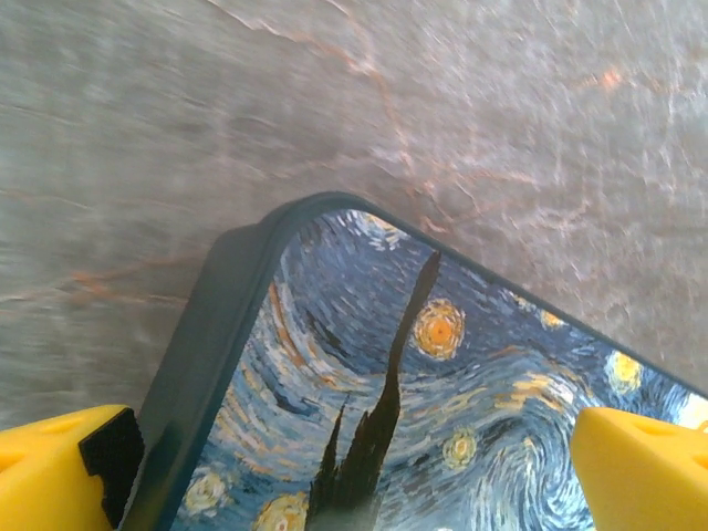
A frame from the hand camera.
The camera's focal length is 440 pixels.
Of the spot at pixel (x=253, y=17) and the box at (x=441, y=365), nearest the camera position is the box at (x=441, y=365).
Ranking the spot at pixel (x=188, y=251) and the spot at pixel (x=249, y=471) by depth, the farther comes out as the spot at pixel (x=188, y=251).
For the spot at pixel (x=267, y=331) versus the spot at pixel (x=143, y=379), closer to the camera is the spot at pixel (x=267, y=331).
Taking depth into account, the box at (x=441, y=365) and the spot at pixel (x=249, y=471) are 4.2cm apart.
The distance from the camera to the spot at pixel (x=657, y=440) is 7.3cm.
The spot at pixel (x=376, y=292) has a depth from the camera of 8.3cm.
